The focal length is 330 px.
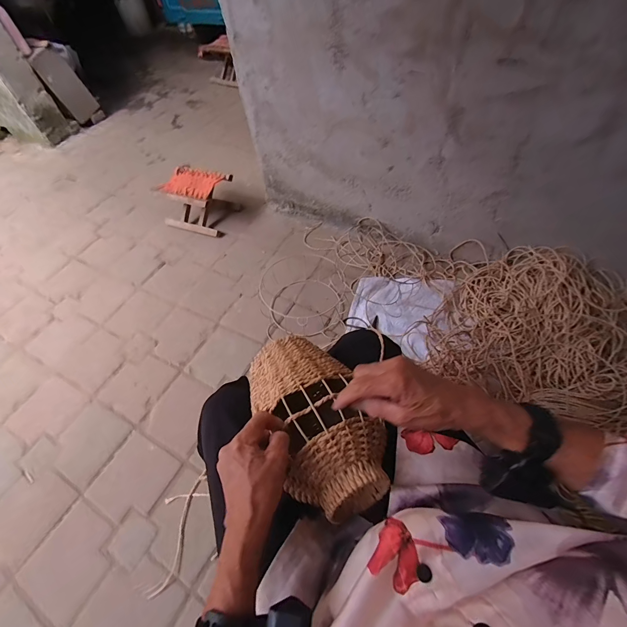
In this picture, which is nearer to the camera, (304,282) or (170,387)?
(170,387)

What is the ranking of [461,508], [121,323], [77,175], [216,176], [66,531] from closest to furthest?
[461,508], [66,531], [121,323], [216,176], [77,175]

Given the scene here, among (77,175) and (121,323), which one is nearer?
(121,323)

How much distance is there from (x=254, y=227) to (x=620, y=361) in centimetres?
136.8

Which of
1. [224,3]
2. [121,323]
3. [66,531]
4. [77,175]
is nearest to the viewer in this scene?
[66,531]

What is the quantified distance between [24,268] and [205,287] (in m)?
0.858

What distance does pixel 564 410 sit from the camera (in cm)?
83.1

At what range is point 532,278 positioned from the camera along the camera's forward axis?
113.1 centimetres

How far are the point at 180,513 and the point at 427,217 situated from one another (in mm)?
1224

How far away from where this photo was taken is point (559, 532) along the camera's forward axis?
0.974 feet

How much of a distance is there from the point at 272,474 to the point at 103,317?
1.204 meters

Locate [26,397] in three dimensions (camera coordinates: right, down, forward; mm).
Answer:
(-948, 277, 1090)

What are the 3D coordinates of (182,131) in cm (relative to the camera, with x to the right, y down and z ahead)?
(-83.6, -116.4, 211.0)

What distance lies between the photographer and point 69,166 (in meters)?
1.955

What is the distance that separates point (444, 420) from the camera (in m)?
0.333

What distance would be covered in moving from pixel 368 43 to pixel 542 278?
0.878 metres

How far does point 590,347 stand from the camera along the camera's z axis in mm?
931

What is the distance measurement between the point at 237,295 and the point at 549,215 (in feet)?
3.643

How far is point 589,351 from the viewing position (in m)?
0.928

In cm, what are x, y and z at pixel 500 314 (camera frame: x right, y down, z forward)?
(62.1, 0.4, 109.3)

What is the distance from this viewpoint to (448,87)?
0.873m

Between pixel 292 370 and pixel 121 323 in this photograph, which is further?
pixel 121 323

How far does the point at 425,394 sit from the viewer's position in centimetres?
33.7
